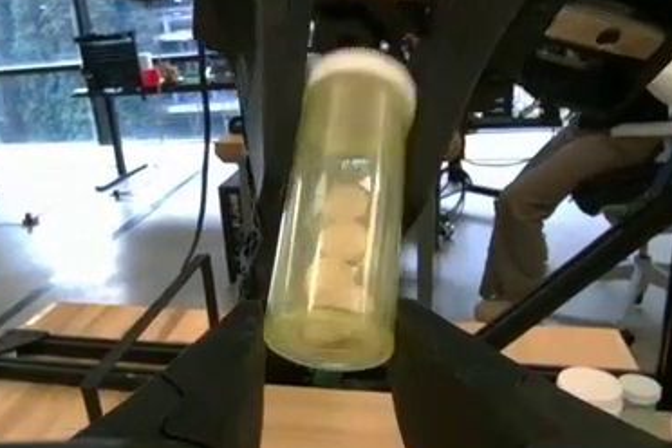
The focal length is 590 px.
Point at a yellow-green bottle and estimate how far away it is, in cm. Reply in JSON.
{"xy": [333, 295], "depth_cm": 10.0}
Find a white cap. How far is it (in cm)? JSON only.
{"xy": [591, 383], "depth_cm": 38.7}
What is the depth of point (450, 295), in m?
2.38
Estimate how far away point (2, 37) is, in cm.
466.9
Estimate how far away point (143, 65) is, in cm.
406.2
